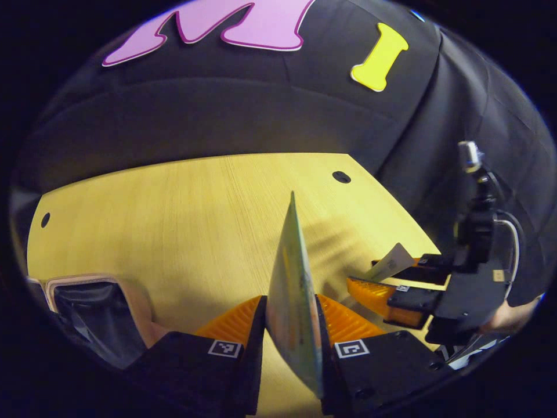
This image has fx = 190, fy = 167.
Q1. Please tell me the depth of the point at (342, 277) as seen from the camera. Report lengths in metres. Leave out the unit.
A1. 0.287

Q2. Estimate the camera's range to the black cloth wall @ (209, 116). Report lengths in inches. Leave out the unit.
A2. 11.7

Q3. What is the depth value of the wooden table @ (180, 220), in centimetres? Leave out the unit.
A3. 28.8

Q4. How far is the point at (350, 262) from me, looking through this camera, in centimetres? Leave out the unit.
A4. 31.3

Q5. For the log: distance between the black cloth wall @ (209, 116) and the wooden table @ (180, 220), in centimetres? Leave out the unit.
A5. 22.6

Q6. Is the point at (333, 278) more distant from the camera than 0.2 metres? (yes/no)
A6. yes

